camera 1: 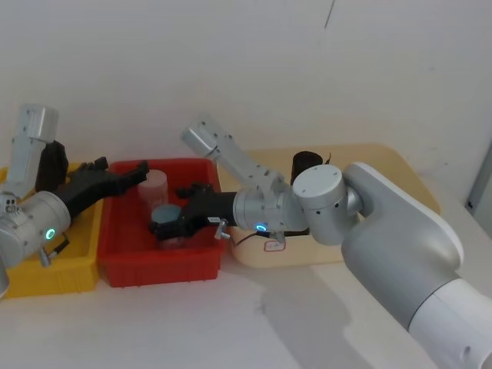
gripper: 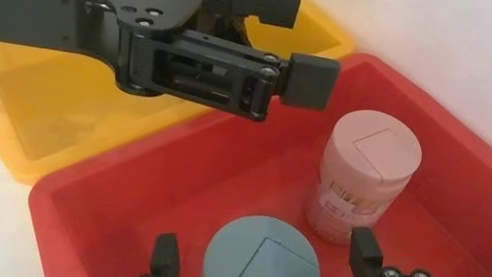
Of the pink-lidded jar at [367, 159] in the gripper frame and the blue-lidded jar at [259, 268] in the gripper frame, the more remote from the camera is the pink-lidded jar.
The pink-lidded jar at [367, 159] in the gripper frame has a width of 4.8 cm.
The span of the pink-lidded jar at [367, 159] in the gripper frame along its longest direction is 8.6 cm.
